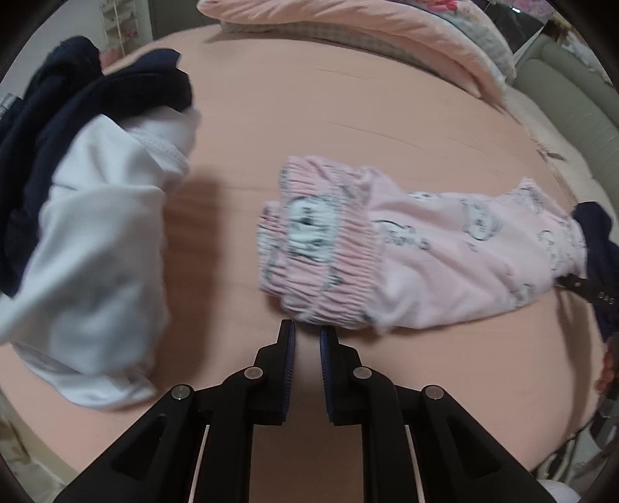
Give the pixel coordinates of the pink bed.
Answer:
(310, 116)

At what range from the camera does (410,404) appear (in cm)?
6.9

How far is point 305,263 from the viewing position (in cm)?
11.1

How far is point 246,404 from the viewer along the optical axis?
65 millimetres

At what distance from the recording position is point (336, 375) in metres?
0.084

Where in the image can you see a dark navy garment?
[77,105]

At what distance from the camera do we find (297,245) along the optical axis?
0.367 ft

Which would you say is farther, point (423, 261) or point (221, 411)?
point (423, 261)

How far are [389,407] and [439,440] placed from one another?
0.021 m

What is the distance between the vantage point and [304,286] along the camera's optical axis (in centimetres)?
11.0

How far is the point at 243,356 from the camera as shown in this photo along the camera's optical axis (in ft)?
0.417

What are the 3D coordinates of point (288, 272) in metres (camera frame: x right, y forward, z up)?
(-0.009, 0.110, -0.005)

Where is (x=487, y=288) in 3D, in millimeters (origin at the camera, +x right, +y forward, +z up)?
(127, 131, -18)

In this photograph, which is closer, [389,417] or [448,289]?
[389,417]

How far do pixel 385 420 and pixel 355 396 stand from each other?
1.9 centimetres

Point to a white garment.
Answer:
[93,248]

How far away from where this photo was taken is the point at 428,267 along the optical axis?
125 mm

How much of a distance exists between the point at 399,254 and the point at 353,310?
0.041m

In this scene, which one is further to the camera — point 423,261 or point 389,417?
point 423,261

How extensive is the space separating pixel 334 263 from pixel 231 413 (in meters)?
0.077
